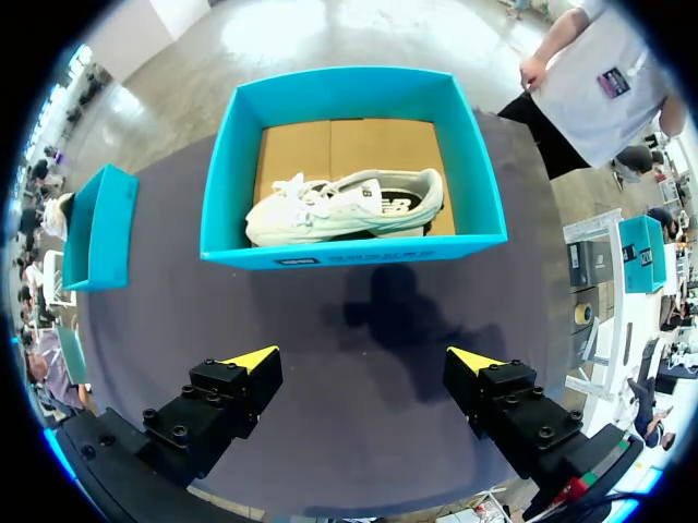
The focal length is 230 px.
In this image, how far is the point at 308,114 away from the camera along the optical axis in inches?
14.27

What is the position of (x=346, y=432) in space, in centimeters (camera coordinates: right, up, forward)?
(-3.3, -30.0, 34.0)

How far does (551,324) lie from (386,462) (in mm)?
453

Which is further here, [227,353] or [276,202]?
[227,353]

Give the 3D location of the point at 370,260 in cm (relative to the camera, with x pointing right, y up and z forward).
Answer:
(0.9, 1.0, 34.1)

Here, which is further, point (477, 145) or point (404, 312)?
point (404, 312)

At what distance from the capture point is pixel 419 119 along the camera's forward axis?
0.387 meters

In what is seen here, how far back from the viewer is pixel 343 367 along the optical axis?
35.2cm

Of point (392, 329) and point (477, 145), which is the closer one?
point (477, 145)

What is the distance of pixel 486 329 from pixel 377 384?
0.217 m

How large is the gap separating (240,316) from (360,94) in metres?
0.443

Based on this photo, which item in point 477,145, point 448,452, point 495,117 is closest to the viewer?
point 477,145

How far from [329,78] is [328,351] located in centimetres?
44.9

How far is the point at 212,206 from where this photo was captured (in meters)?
0.242

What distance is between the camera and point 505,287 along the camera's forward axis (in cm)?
37.3

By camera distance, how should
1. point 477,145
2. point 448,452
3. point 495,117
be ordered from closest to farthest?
point 477,145, point 448,452, point 495,117

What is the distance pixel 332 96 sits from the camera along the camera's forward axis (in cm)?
31.9

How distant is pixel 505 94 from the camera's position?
0.426 metres

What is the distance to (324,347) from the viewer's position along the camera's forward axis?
35.4 cm

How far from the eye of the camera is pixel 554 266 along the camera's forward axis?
38.1 centimetres

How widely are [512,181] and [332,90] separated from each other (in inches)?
15.74

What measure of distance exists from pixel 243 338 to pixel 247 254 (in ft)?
0.673

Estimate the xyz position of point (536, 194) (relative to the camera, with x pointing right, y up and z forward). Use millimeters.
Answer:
(390, 167, 395)
